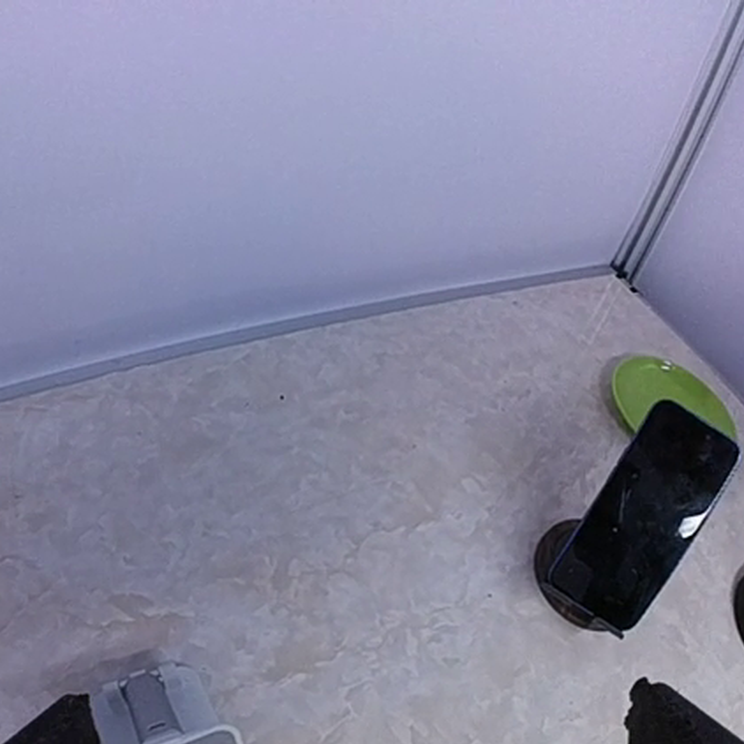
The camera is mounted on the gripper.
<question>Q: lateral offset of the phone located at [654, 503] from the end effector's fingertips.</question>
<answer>Right by 7.6 inches</answer>
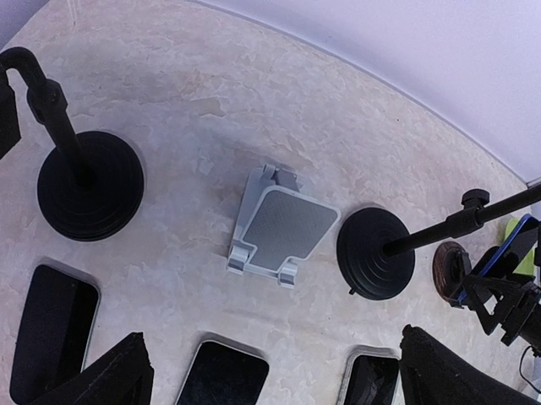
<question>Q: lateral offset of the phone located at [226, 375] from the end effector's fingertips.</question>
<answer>Left by 1.6 inches</answer>
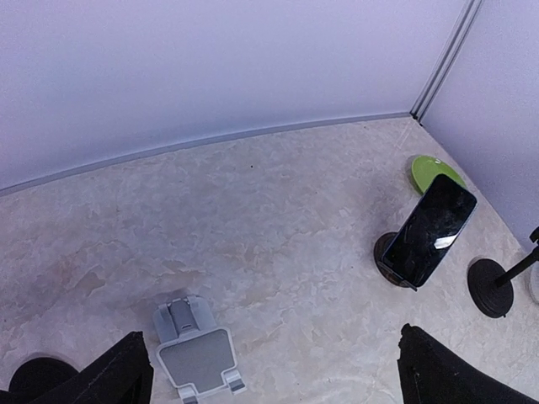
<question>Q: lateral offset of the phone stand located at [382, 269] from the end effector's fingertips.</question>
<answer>Right by 6.3 inches</answer>
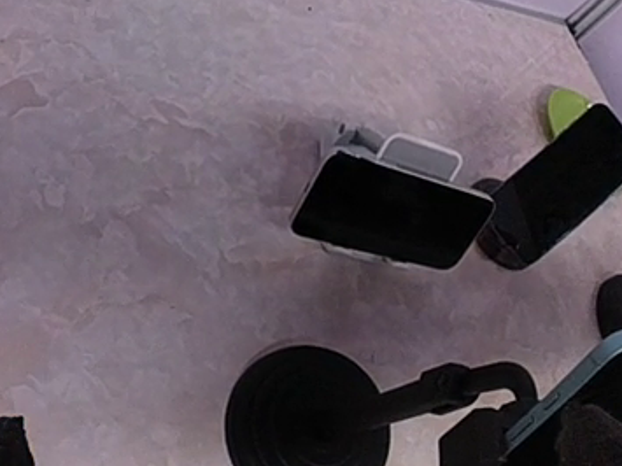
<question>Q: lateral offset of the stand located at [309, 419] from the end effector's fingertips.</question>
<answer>Right by 0.5 inches</answer>
